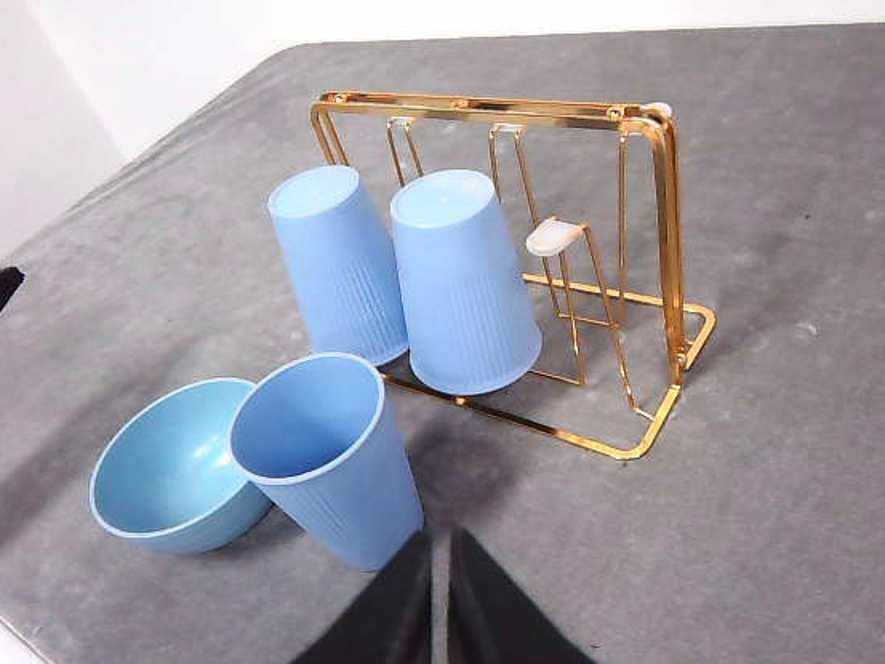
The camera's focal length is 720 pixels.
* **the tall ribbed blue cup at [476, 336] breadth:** 6.5 centimeters
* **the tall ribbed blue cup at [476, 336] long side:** 12.4 centimeters
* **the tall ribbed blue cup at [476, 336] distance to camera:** 39.8 centimeters
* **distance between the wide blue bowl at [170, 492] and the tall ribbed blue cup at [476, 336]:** 23.2 centimeters
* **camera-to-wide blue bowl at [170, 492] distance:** 47.4 centimeters
